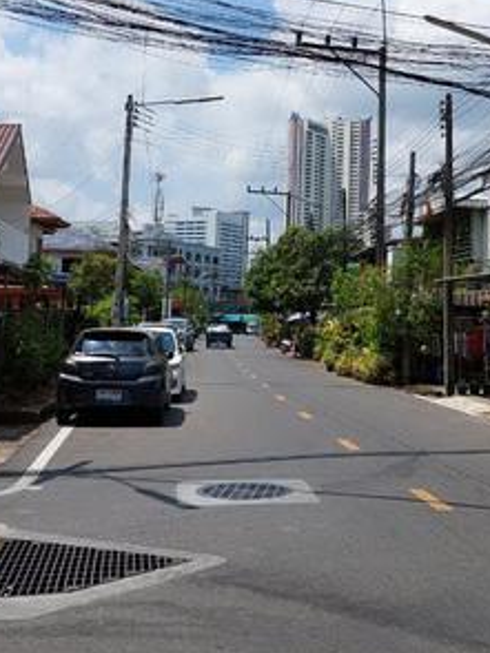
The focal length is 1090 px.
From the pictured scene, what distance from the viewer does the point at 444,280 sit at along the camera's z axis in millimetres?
29215

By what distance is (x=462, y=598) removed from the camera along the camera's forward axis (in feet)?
22.5

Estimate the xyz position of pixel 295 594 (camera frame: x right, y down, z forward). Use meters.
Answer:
(0.33, 1.68, 6.99)

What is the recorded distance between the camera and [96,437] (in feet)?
55.0

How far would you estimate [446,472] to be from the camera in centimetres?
1305

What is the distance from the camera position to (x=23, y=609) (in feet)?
22.1

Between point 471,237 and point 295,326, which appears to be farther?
point 295,326

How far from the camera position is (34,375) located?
2154 centimetres

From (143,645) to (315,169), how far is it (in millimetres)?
55600

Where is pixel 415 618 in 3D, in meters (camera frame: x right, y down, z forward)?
(1.00, 1.69, 6.41)

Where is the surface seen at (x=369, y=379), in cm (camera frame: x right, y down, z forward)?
(400, 170, 3506)

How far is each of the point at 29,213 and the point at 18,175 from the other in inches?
182

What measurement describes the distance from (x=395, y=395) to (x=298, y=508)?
19.4 meters

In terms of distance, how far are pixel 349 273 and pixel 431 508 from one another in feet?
103

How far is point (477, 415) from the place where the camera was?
23.1m

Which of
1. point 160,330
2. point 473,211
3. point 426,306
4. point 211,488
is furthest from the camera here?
point 473,211

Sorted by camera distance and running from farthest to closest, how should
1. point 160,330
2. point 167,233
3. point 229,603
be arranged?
1. point 167,233
2. point 160,330
3. point 229,603

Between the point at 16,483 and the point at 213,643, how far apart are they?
6.36 m

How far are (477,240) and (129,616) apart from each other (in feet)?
126

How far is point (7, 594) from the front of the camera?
7.13 metres

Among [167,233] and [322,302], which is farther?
[167,233]

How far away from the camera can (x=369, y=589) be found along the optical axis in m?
7.08

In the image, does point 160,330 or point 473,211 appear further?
point 473,211
